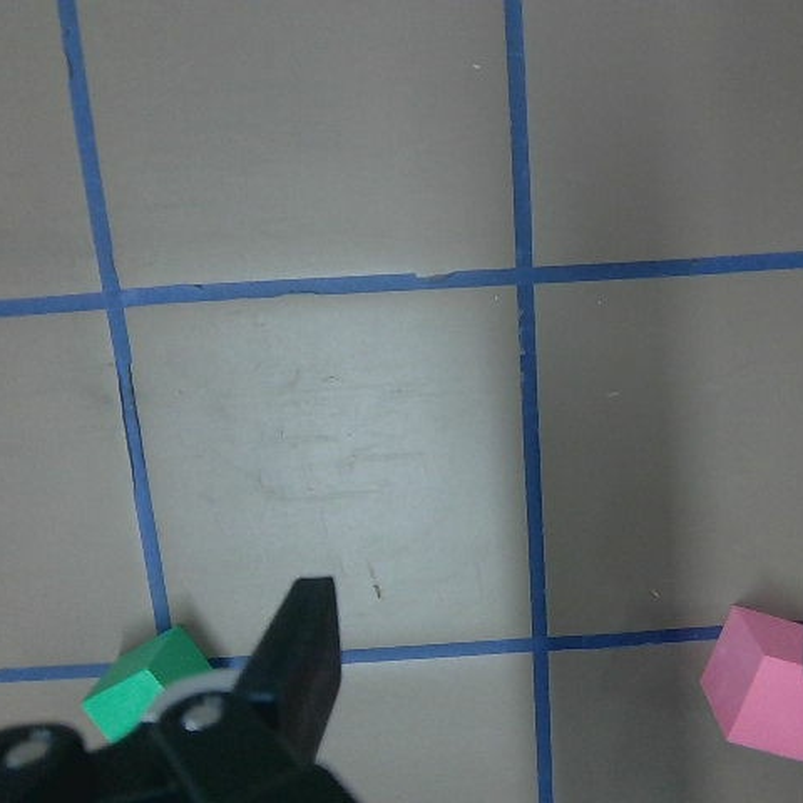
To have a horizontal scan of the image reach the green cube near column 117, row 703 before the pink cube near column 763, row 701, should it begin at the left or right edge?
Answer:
left
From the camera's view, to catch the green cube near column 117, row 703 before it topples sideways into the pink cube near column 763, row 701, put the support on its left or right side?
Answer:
right
